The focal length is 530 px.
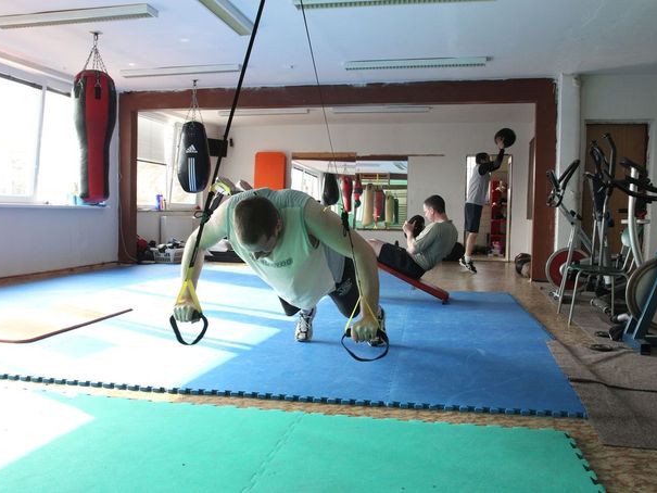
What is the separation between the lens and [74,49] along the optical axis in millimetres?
5759

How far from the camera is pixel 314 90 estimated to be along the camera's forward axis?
7280 mm

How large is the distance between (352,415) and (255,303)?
2632 mm

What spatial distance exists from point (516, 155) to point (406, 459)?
29.5 feet

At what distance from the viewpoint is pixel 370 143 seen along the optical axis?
10.3 m

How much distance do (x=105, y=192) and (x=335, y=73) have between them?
334cm

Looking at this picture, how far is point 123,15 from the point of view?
465cm

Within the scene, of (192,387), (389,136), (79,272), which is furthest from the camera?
(389,136)

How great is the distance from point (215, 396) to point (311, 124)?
883 centimetres

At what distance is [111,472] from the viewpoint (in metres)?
1.57

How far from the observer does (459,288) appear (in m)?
5.89

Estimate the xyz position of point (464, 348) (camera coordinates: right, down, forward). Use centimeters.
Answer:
(80, 60, 314)

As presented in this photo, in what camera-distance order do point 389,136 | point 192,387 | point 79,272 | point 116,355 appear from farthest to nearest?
1. point 389,136
2. point 79,272
3. point 116,355
4. point 192,387

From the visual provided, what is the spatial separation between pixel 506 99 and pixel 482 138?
10.5 ft

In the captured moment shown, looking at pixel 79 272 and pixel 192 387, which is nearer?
pixel 192 387

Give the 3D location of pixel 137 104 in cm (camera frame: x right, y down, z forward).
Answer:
(-279, -207, 771)

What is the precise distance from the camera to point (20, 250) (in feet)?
19.8

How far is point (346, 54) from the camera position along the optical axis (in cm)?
587

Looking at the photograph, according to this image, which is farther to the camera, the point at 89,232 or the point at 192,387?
the point at 89,232

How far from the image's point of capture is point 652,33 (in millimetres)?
4945

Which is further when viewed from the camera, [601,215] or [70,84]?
[70,84]

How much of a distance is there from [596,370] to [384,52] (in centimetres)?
420

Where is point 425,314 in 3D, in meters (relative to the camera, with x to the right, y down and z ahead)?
(0.77, 0.54, 4.23)
